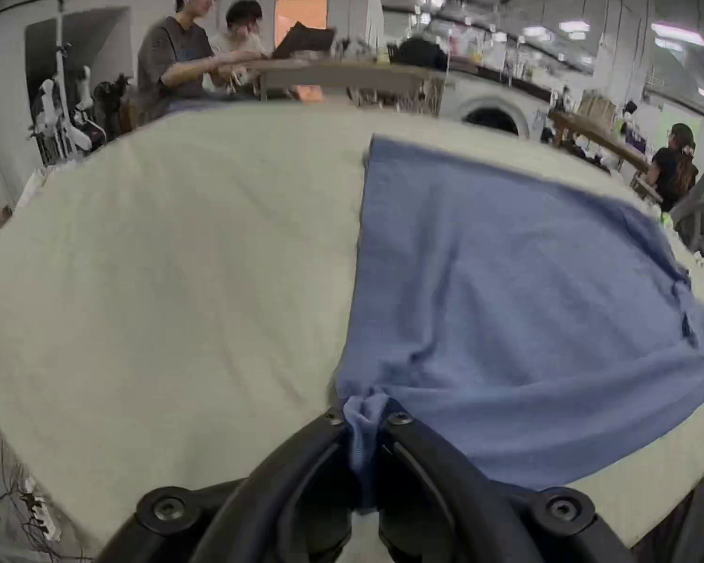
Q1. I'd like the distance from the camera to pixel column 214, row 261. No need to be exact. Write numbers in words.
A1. Twenty-eight centimetres

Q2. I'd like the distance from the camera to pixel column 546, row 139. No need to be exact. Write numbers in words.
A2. One hundred six centimetres

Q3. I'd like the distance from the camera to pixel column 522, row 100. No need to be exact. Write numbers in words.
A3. Ninety-eight centimetres

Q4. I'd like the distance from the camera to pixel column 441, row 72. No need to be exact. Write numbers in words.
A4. Ninety-seven centimetres

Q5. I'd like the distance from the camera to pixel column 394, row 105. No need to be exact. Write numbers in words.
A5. One hundred one centimetres

